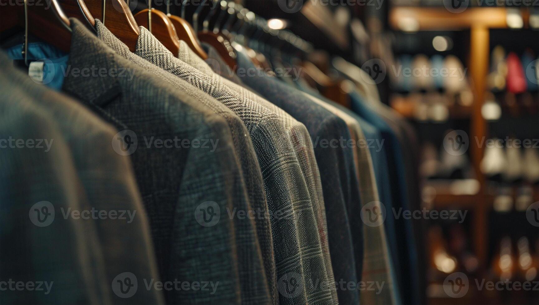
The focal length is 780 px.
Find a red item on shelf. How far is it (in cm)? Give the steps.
Position in the image: (515, 75)
Edges: (512, 52), (518, 92)
Size in pixels = sqrt((518 - 512)^2 + (92 - 52)^2) = 40 px
Physical size: about 15.9 cm
Depth = focal length * physical size / size in pixels = 780 * 15.9 / 40 = 310.1 cm
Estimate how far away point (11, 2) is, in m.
1.258
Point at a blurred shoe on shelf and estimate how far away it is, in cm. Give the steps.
Position in the image: (440, 254)
Edges: (433, 226), (445, 276)
Size in pixels = sqrt((445 - 433)^2 + (276 - 226)^2) = 51 px
Physical size: about 19.9 cm
Depth = focal length * physical size / size in pixels = 780 * 19.9 / 51 = 304.4 cm
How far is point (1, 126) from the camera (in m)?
1.084
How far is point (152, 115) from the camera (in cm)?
116.5
